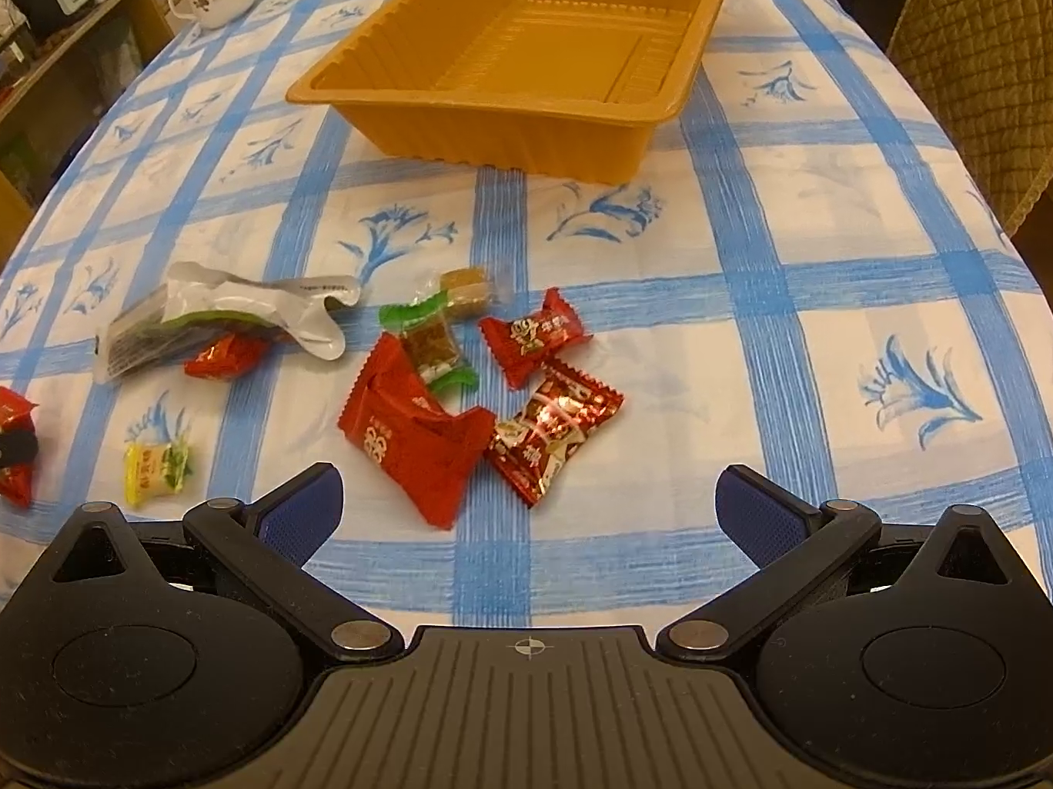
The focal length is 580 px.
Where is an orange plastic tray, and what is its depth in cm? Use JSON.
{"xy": [545, 47], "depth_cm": 38.3}
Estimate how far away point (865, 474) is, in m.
0.19
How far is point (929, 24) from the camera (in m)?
0.64
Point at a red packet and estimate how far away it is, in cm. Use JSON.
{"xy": [523, 342], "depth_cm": 22.8}
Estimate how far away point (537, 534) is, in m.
0.20
